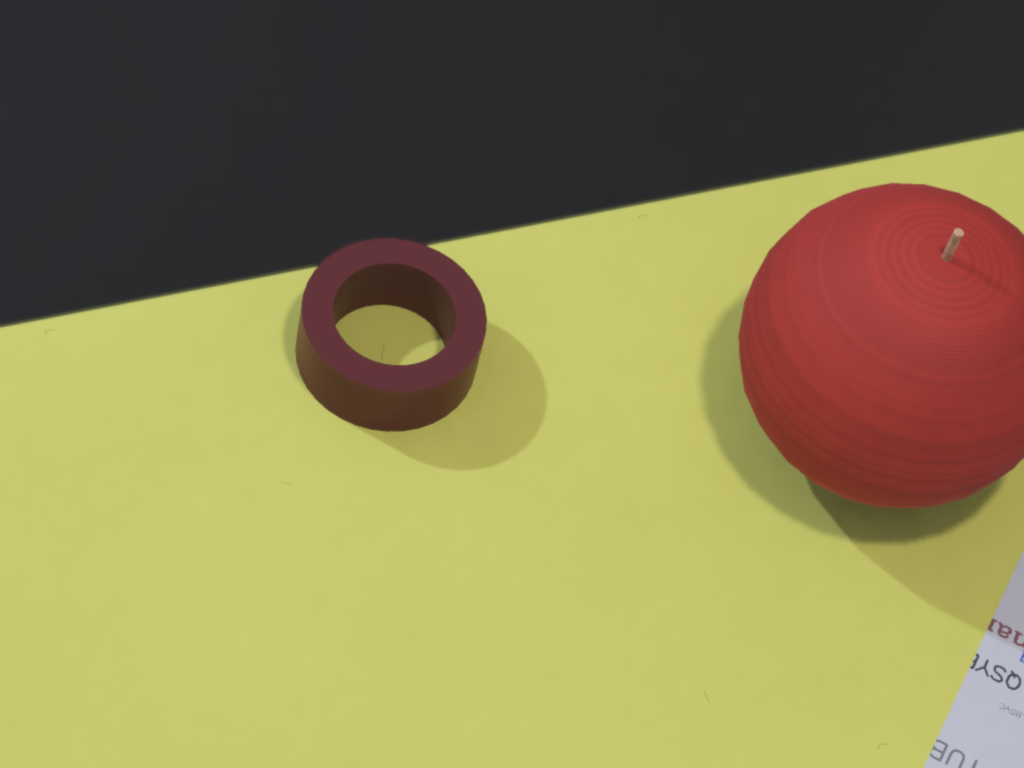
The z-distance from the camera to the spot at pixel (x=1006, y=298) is 61.6 cm.
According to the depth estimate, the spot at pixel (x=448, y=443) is 65.7 cm from the camera.
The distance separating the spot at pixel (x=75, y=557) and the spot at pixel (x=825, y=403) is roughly 18.7 cm.
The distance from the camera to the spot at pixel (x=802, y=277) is 62.4 cm.
